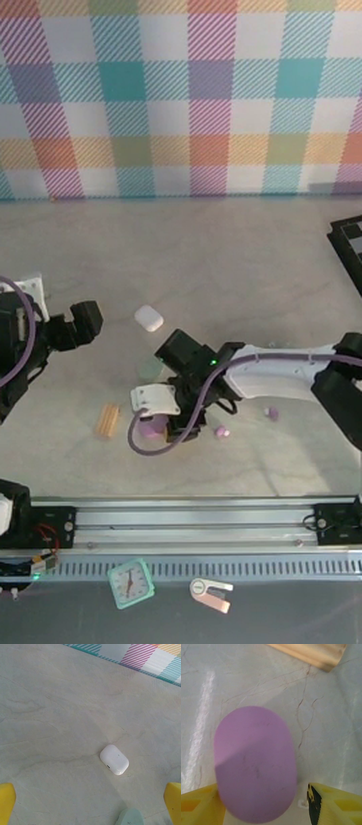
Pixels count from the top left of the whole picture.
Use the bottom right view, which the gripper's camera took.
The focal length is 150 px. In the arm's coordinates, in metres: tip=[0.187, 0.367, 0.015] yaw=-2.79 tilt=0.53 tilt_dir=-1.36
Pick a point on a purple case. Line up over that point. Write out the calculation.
Purple case: pixel (255, 761)
Where the gripper would land: (267, 790)
Error right in the picture ≈ -0.007 m
Error up in the picture ≈ 0.022 m
Picture right, in the arm's axes = (cos(yaw), sin(yaw)) = (cos(-2.79), sin(-2.79)) = (-0.939, -0.344)
Picture up, in the arm's axes = (-sin(yaw), cos(yaw)) = (0.344, -0.939)
Move = error right · picture right + error up · picture up = -0.007 · (-0.939, -0.344) + 0.022 · (0.344, -0.939) = (0.014, -0.018) m
Goal = tip + move = (0.187, 0.367) + (0.014, -0.018) = (0.201, 0.349) m
Distance to move = √(0.014² + (-0.018)²) = 0.023 m
Lined up to begin with (within 0.02 m)? 0.023 ≥ 0.02, so no
